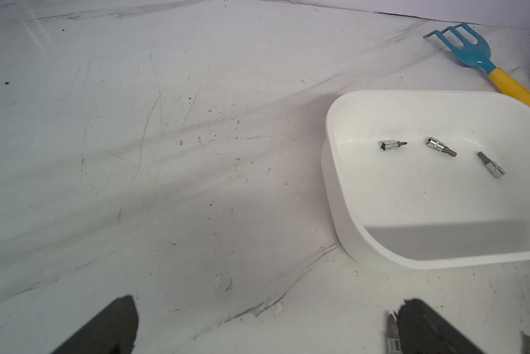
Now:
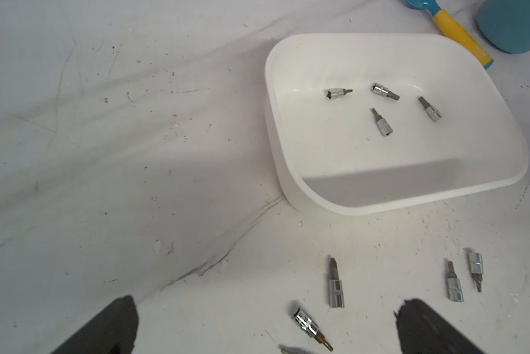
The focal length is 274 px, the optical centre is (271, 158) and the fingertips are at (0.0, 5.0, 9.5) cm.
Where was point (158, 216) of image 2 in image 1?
[219, 252]
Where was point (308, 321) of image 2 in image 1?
out of view
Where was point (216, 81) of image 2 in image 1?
[275, 130]
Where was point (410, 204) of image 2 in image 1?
[476, 263]
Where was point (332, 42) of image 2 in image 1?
[389, 98]
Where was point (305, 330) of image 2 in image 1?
out of view
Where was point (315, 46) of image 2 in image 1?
[372, 101]
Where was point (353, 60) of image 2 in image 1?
[408, 114]
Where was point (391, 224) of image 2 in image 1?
[454, 285]
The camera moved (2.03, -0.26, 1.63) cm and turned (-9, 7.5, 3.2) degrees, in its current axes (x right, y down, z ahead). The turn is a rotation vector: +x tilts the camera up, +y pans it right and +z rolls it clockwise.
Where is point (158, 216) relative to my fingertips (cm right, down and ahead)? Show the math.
In image 1: (219, 252)
Lens distortion: small
Corrected for the turn = (219, 252) rotated by (9, -7.5, -3.2) degrees = (188, 212)
Disparity in x = 188 − 158 = 30 px
Pixels from centre = 188 − 271 = -83 px
Depth = (focal length × move right − pixels from centre × move ahead) / disparity = (274 × 2.03 − (-83) × 1.63) / 30 = (556.22 − (-135.29)) / 30 = 691.51 / 30 = 23.1 cm
Right of the camera ≈ -9.5 cm
Down from the camera ≈ 4.6 cm
Offset = (right, down, depth) − fingertips = (-9.5, 4.6, 23.1) − (0.0, 5.0, 9.5) = (-9.5, -0.4, 13.6) cm
Between the fingers? no
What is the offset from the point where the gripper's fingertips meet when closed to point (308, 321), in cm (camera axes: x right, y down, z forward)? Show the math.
In image 1: out of view, so can't triangulate
Depth by eye ≈ 21.6 cm
Right of the camera ≈ 2.9 cm
Down from the camera ≈ 12.0 cm
Offset = (right, down, depth) − fingertips = (2.9, 12.0, 21.6) − (0.0, 5.0, 9.5) = (2.9, 7.0, 12.1) cm
Between the fingers? no
